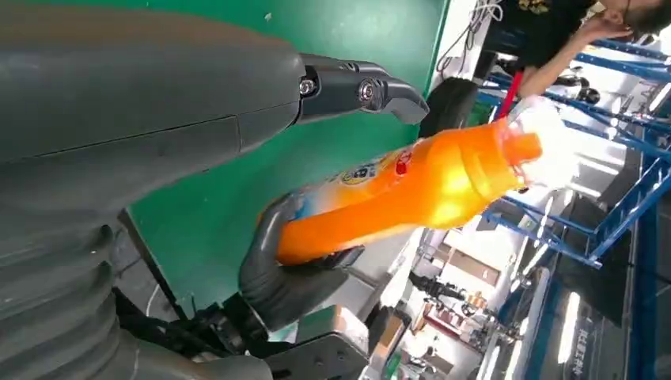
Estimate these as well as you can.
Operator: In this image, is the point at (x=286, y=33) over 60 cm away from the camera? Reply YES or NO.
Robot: NO
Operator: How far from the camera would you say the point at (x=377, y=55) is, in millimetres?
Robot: 604
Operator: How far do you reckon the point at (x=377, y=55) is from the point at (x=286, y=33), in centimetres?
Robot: 27.3
